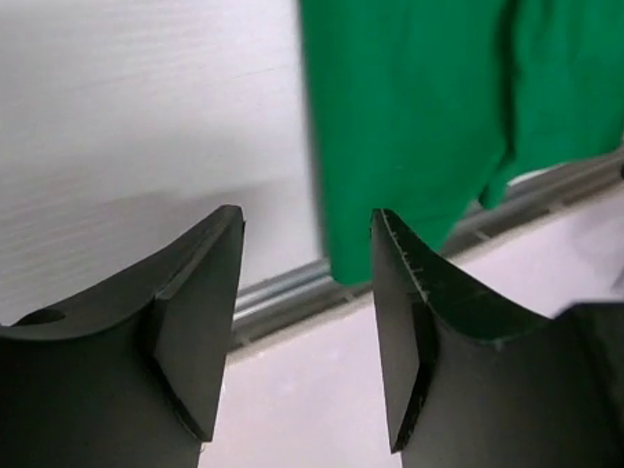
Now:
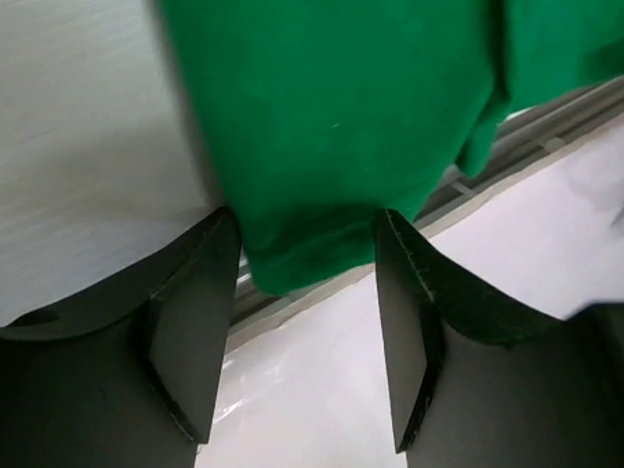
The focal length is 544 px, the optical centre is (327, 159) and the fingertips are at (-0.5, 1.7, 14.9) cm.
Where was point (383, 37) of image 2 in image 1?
[430, 115]
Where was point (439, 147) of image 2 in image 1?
[466, 186]
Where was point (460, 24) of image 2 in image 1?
[483, 109]
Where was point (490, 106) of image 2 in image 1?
[503, 163]
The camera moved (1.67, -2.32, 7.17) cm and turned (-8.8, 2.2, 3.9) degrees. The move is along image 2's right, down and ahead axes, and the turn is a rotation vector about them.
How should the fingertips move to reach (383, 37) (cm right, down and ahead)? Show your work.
Same point in image 1: (430, 115)
Lens distortion: small
Without the rotation = (430, 115) rotated by (8.8, -2.2, -3.9) degrees = (405, 23)
Shift in x = 405 - 383 = 22 px
Pixels from centre = 405 - 327 = 78 px
Depth = (focal length · move right - pixels from centre · move ahead) / shift = (544 · 1.67 - 78 · 7.17) / 22 = (908.48 - 559.26) / 22 = 349.22 / 22 = 15.9 cm
Right of the camera = (x - centre x) · depth / focal length = (383 - 327) · 15.9 / 544 = 1.6 cm
Down from the camera = (y - centre y) · depth / focal length = (37 - 159) · 15.9 / 544 = -3.6 cm
From the fingertips = (right, down, depth) - fingertips = (1.6, -3.6, 15.9) - (-0.5, 1.7, 14.9) = (2.1, -5.3, 1.0) cm
Is that point where the fingertips would close? no
